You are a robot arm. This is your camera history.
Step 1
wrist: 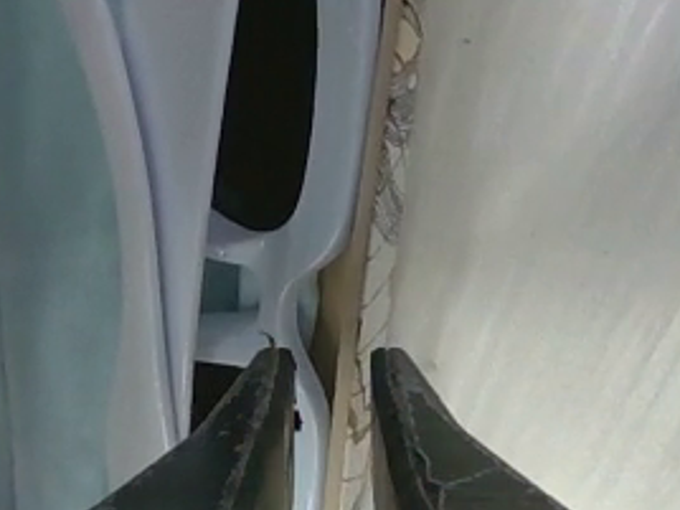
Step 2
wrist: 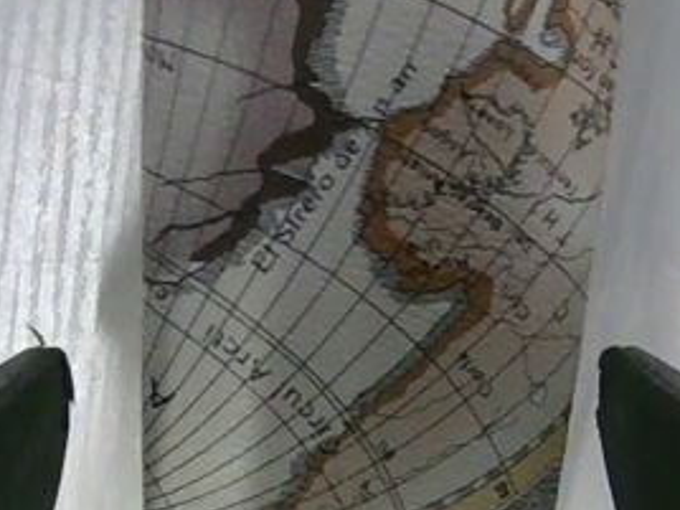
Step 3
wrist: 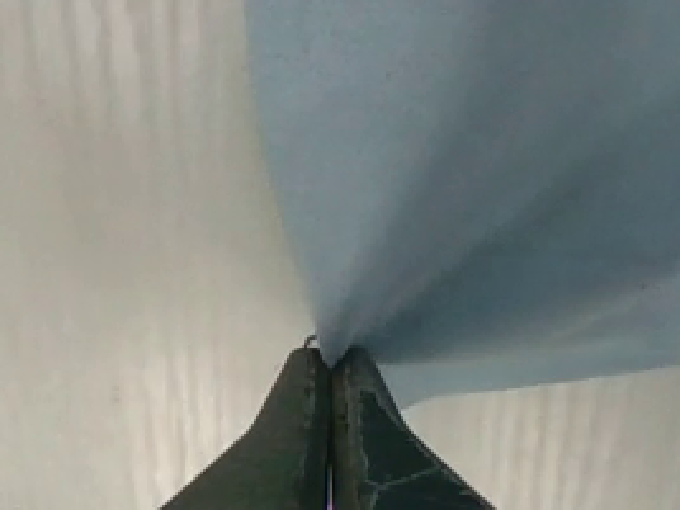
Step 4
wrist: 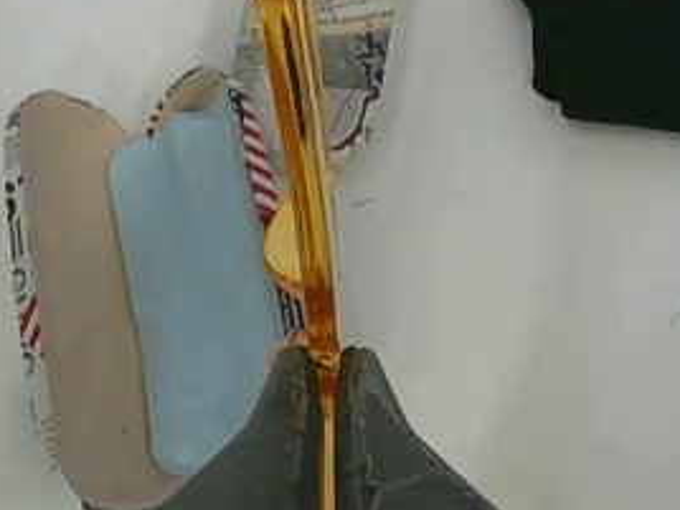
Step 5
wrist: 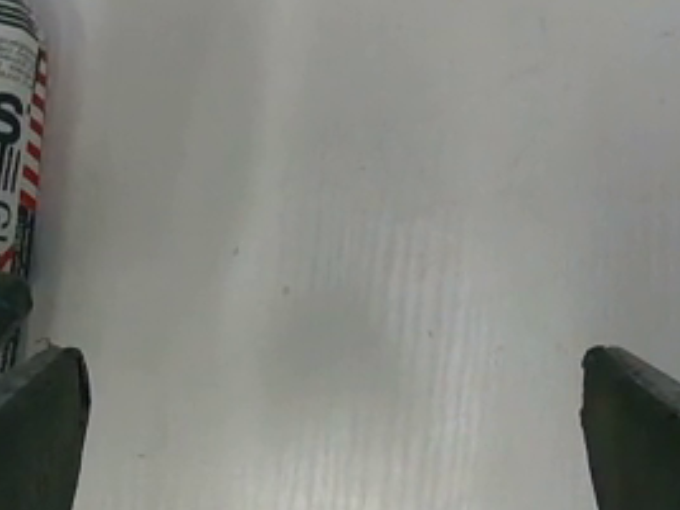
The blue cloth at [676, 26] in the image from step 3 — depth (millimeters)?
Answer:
125 millimetres.
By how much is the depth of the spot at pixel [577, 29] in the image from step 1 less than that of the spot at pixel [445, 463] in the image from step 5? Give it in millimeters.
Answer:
135 millimetres.
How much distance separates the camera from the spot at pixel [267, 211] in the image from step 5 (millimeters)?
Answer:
300 millimetres.
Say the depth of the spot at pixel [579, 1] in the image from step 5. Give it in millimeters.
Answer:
269 millimetres.
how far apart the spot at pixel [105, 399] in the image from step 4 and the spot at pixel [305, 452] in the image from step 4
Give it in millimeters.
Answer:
256 millimetres.
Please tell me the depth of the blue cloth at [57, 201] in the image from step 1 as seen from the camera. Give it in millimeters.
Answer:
145 millimetres.
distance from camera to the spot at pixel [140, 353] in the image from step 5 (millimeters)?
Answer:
313 millimetres.
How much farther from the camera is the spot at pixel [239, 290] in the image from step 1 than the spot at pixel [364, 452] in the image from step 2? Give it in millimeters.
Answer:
29 millimetres.
